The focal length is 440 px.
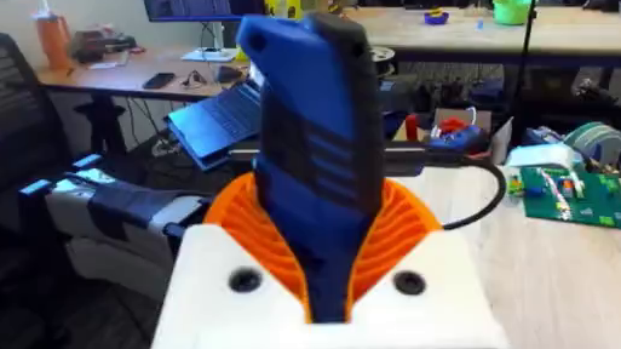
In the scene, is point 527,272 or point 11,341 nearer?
point 527,272

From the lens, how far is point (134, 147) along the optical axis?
3141mm

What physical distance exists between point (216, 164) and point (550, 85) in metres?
2.118

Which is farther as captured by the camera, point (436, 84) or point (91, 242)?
point (436, 84)

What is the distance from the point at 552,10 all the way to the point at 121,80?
2.600m

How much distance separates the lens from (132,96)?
72.17 inches

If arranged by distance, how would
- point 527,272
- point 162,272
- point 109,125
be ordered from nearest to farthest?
point 162,272
point 527,272
point 109,125

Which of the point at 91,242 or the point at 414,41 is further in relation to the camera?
the point at 414,41

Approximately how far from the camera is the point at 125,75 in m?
2.023

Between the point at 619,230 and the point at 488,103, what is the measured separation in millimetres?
2252

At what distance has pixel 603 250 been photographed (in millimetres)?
618

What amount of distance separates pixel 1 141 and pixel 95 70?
514 millimetres

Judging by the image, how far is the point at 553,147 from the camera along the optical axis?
0.909m

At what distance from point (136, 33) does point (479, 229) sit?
3060 millimetres

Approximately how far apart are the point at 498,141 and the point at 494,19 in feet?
6.182

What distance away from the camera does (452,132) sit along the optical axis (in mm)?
1181

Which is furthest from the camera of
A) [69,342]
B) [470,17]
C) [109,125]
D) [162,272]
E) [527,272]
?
[470,17]

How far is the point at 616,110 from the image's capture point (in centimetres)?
221.9

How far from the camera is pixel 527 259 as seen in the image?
614 mm

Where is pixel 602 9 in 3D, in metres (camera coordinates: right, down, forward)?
(1.825, -1.036, 2.735)

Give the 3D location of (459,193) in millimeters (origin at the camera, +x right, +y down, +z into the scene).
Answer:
(259, 33, 766)

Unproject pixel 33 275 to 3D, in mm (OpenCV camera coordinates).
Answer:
(-1303, 475, 2082)

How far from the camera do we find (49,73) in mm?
2177
